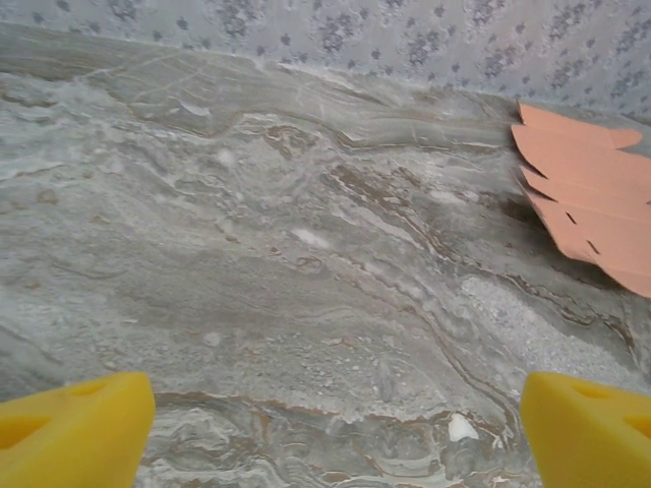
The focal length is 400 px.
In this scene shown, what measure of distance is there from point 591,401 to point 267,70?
1.505 ft

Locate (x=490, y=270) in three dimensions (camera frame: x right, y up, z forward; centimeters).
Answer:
(14.5, -2.4, 36.1)

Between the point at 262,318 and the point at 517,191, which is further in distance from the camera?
the point at 517,191

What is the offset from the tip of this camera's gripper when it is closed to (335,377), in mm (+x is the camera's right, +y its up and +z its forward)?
(2, -55, 178)

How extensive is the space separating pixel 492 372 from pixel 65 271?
0.315 m

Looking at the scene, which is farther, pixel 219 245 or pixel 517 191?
pixel 517 191

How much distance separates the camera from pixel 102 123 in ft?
1.146

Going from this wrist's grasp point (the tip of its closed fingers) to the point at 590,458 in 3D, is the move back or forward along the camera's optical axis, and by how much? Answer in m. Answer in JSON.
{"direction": "back", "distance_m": 0.023}

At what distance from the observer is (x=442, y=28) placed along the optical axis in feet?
1.602

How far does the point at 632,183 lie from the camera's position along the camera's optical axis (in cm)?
50.3

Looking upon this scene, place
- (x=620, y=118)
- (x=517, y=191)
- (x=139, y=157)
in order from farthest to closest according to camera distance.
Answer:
(x=620, y=118)
(x=517, y=191)
(x=139, y=157)

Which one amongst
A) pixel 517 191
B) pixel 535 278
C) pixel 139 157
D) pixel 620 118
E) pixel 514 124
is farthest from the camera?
pixel 620 118

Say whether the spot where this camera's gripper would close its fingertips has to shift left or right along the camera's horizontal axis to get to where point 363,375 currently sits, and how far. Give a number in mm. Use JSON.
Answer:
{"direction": "right", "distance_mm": 22}

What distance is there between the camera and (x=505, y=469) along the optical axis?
263mm

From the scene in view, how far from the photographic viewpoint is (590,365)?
12.92 inches

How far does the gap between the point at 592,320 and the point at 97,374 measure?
39.5 cm

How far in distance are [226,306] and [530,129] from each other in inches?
17.96

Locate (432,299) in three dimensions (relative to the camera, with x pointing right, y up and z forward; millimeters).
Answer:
(84, -45, 328)

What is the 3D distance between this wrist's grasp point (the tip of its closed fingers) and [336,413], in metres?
0.181

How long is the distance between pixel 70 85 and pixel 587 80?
66.8 centimetres

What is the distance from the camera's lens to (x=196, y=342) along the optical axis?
0.262 meters

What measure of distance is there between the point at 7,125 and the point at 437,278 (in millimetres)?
379

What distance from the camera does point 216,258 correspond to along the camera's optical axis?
30.1 centimetres

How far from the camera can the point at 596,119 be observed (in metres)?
0.581

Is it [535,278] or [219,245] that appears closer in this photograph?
[219,245]

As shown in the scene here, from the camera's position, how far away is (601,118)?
1.922 ft

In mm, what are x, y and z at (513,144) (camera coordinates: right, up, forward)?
(226, 124, 491)
